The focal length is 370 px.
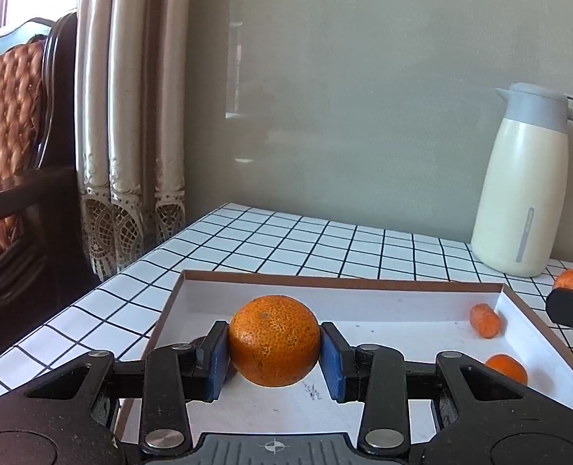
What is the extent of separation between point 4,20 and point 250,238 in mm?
1272

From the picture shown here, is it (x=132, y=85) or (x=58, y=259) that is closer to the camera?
(x=132, y=85)

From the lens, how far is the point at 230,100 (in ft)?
2.138

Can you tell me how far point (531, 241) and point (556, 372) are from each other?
9.84 inches

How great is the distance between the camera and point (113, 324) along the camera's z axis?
0.316 metres

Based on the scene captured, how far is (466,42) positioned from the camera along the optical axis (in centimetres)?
50.7

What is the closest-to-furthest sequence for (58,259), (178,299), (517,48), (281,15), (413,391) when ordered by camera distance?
1. (413,391)
2. (178,299)
3. (517,48)
4. (281,15)
5. (58,259)

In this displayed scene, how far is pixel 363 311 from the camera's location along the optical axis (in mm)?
347

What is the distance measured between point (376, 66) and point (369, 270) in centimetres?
33.8

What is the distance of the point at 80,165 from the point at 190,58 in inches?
11.36

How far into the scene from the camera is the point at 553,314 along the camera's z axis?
0.157 m

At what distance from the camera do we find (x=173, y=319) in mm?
285

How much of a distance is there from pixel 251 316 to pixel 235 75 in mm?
594

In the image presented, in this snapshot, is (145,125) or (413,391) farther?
(145,125)

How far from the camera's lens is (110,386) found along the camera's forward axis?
0.276 feet

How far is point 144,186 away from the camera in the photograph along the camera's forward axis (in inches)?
24.88

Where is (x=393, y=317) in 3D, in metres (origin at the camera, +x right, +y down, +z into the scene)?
(0.105, 0.082, 0.350)

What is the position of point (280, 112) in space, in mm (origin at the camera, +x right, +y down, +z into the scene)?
(-10, -210, 634)

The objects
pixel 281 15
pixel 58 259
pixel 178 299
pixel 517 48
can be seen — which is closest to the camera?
pixel 178 299

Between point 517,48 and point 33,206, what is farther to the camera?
point 33,206

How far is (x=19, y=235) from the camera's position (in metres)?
0.612

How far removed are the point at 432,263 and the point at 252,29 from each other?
0.495 metres

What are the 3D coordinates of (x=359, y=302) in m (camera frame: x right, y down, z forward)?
(0.069, 0.066, 0.344)
